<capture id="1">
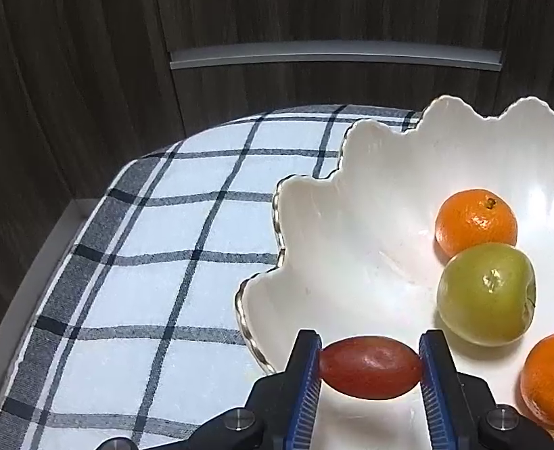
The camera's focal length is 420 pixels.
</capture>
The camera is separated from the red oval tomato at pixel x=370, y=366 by 108 millimeters.
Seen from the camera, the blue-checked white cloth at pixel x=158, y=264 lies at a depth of 249 millimeters.
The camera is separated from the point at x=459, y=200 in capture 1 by 202 millimeters.
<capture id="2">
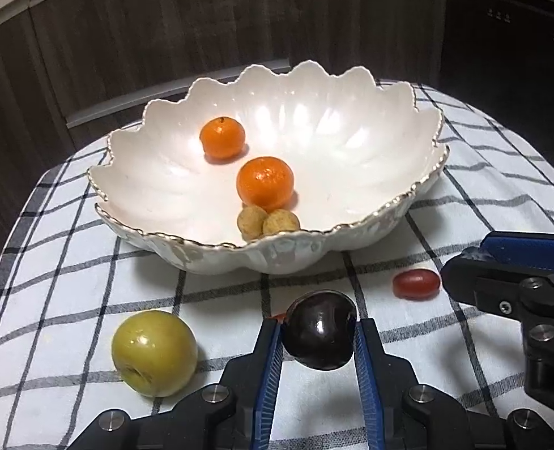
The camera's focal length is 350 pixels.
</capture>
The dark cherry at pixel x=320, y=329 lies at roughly 107 millimeters from the camera.
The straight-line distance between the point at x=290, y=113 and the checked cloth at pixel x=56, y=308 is 297 millimeters.
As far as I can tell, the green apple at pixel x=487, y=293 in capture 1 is 153 millimeters from the camera.
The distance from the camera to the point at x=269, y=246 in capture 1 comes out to 249 millimeters.
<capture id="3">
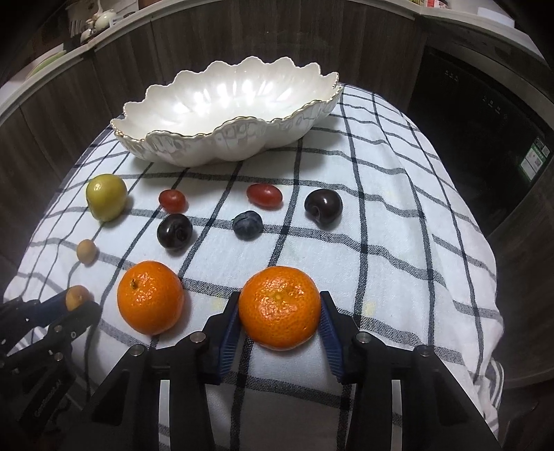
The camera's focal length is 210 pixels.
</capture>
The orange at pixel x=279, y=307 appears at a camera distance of 91 millimeters.
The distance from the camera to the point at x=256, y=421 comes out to 88 millimeters.
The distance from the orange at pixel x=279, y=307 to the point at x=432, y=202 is 178 millimeters.
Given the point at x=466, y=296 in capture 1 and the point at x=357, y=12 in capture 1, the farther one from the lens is the point at x=357, y=12 in capture 1.
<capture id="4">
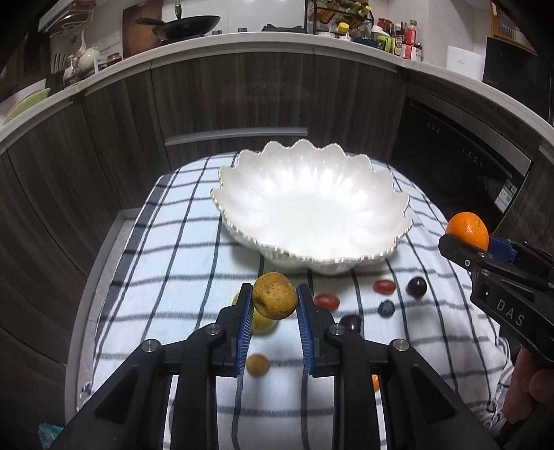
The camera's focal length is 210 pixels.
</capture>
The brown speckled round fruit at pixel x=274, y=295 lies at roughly 106 millimeters from the camera.
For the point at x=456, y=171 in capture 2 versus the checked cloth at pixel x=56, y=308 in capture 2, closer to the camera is the checked cloth at pixel x=56, y=308 in capture 2.
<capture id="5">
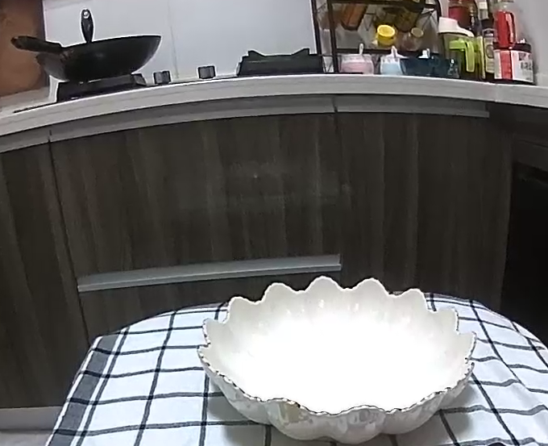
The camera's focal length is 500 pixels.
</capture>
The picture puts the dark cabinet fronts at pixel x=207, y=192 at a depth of 1015 millimeters.
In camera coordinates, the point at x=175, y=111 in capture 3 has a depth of 259 millimeters.
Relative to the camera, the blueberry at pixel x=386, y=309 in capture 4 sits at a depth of 210 millimeters.
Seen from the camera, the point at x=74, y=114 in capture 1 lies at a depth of 816 millimeters.
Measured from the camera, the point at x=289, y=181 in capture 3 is 188 millimeters away.
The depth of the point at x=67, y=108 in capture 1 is 806 millimeters.
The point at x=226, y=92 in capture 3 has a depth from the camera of 286 millimeters.
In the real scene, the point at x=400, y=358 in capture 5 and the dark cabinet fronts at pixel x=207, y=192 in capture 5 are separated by 593 millimeters, point to point.
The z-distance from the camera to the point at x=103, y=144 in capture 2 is 425 millimeters.
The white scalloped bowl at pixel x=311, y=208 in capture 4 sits 339 millimeters from the camera.
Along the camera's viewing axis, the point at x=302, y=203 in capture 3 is 172 millimeters out.
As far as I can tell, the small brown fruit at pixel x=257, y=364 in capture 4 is 169 millimeters from the camera.
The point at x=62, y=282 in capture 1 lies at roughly 239 millimeters from the camera.
